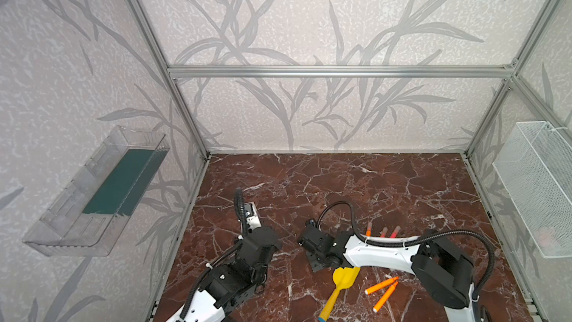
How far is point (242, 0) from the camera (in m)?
0.818
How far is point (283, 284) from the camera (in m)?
0.875
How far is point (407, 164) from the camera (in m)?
1.199
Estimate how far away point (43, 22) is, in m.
0.564
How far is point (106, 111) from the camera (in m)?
0.730
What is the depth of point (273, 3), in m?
0.826
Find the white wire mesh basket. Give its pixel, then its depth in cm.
(568, 207), 63.2 cm
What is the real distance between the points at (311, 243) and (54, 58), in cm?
69.4
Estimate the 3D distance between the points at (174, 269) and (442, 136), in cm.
116.7
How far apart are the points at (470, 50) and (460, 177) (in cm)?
49.0
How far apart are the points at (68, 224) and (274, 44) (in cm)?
73.7
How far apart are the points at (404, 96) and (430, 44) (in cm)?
20.1
